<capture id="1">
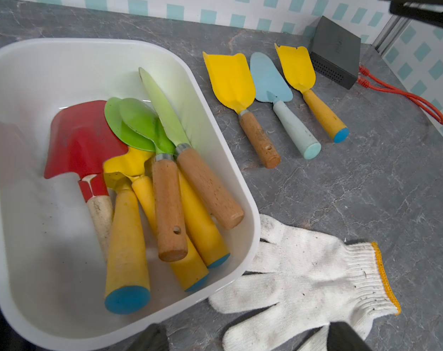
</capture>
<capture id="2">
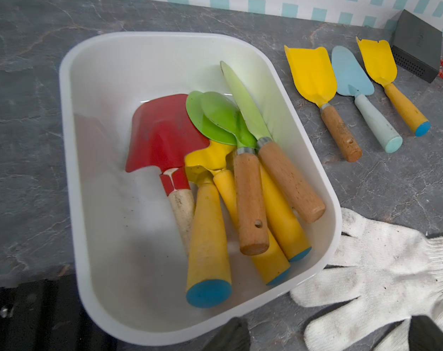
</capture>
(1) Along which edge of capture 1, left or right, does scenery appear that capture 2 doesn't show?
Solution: right
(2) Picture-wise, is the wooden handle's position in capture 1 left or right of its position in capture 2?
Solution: left
